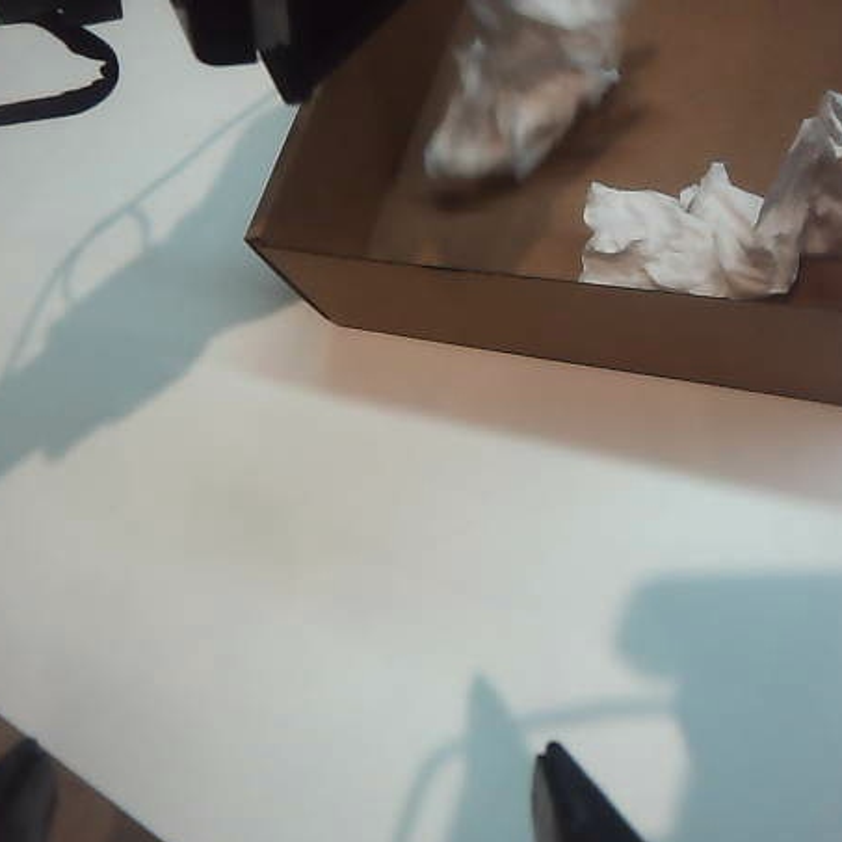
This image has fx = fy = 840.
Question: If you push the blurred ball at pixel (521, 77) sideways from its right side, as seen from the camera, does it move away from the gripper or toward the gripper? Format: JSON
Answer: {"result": "toward the gripper"}

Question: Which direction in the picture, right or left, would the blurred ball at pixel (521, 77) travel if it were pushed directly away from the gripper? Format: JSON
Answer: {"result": "right"}

